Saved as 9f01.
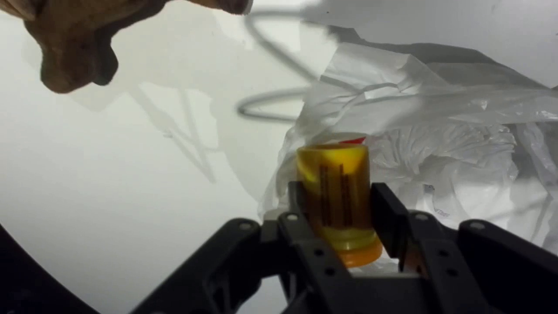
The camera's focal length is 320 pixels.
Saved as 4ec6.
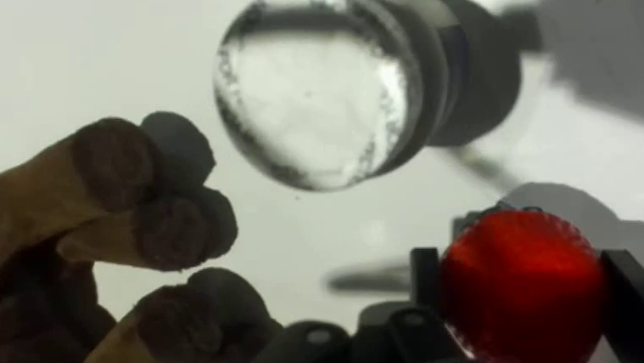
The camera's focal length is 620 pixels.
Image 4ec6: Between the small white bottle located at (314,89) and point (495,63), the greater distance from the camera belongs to point (495,63).
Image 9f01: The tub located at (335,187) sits 15.4 cm from the camera.
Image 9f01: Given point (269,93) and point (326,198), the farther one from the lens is point (269,93).
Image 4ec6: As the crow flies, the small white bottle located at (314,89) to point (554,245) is 7.0 cm.
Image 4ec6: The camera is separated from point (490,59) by 18.7 cm.
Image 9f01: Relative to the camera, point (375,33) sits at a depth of 25.4 cm.
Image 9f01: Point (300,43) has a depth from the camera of 26.7 cm.
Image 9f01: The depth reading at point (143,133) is 34.4 cm.
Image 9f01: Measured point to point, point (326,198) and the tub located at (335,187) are 0.7 cm apart.
